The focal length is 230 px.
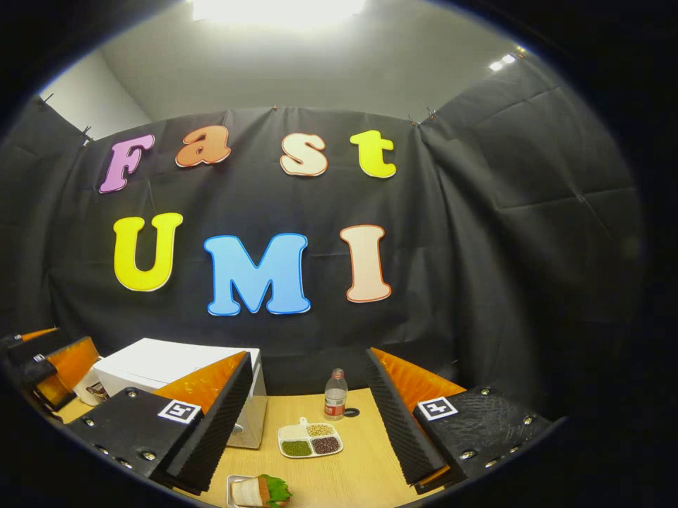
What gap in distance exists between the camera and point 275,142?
75.0 cm

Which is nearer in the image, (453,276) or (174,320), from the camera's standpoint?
(174,320)

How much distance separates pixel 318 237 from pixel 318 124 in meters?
0.566

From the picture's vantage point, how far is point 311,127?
804mm

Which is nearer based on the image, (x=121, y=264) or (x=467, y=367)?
(x=121, y=264)

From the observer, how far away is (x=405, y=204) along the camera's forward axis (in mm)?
852

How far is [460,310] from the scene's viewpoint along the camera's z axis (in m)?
0.745

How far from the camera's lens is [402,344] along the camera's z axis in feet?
2.585

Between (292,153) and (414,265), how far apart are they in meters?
0.666

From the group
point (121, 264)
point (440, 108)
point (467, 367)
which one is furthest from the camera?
point (440, 108)

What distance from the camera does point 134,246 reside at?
0.545 metres

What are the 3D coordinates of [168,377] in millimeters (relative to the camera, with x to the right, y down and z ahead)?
(-357, 309, 312)

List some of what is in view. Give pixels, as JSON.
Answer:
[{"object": "light wooden table", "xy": [360, 466]}, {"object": "clear plastic bottle", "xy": [336, 395]}, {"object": "small white tray", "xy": [232, 491]}]

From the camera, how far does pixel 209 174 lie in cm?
66.1

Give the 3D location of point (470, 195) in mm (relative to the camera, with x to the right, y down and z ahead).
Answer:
(498, -247, 715)

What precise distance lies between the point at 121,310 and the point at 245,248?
0.572m

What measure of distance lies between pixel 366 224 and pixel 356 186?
16.8cm

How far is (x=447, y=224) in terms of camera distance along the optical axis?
833 millimetres
